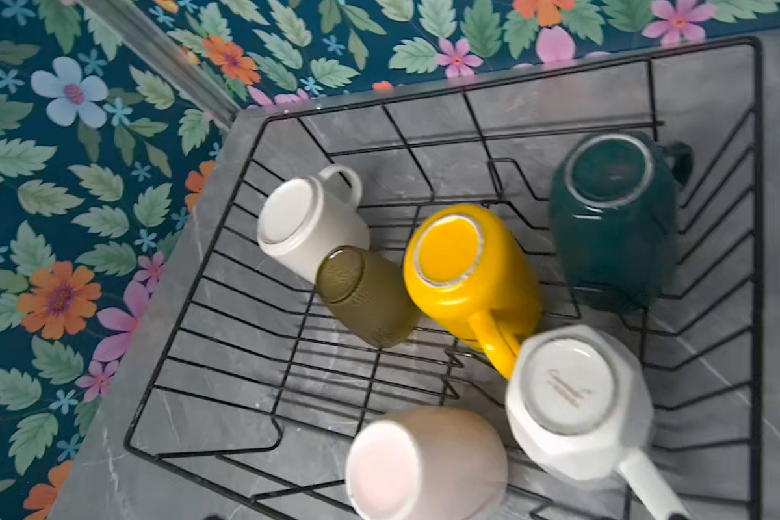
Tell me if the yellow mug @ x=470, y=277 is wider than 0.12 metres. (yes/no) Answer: No.
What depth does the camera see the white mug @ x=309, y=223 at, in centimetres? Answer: The white mug @ x=309, y=223 sits about 39.9 centimetres away.
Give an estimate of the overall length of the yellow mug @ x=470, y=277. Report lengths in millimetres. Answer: Around 111 millimetres long.
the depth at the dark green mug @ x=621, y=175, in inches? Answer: Estimated at 9.4 inches.
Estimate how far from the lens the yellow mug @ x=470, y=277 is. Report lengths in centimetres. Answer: I'd say 27.4 centimetres.
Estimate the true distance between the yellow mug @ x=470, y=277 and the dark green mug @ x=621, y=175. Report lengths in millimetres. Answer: It's about 100 millimetres.
